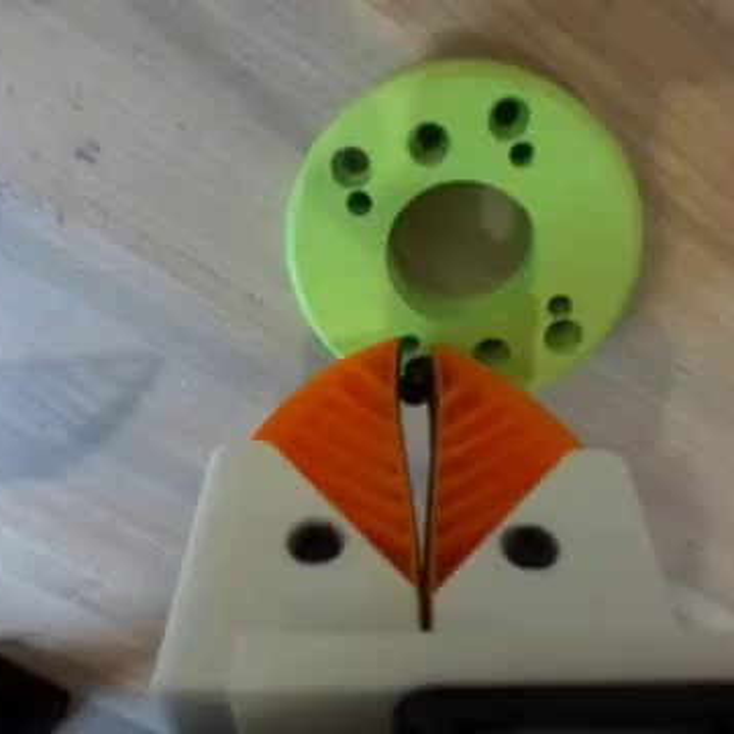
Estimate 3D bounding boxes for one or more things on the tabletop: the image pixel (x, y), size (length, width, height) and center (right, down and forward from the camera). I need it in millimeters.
1. green disc with holes: [480, 208]; [87, 74, 20]; [25, -38, 190] mm

